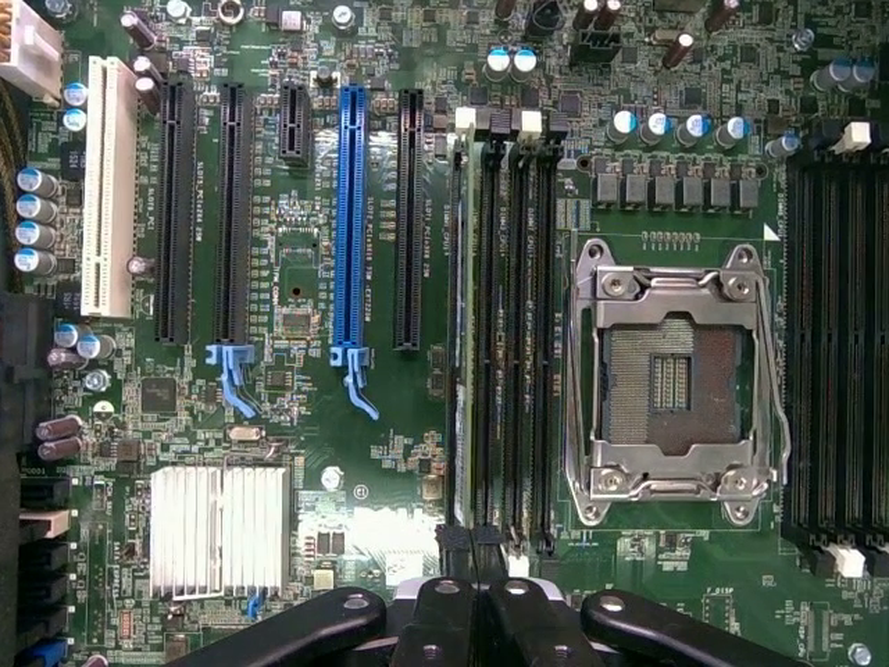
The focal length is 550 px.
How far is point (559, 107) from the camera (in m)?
0.200
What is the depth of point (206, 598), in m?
0.192
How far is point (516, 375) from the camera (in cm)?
19.6
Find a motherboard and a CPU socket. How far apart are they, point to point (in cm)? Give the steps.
Motherboard: pixel (375, 274), depth ≈ 19.6 cm
CPU socket: pixel (674, 396), depth ≈ 19.8 cm
Difference across the image ≈ 11.7 cm
Depth difference = 19.8 - 19.6 = 0.2 cm
Straight-line distance = sqrt(difference across the image^2 + depth difference^2) = sqrt(11.7^2 + 0.2^2) = 11.7 cm
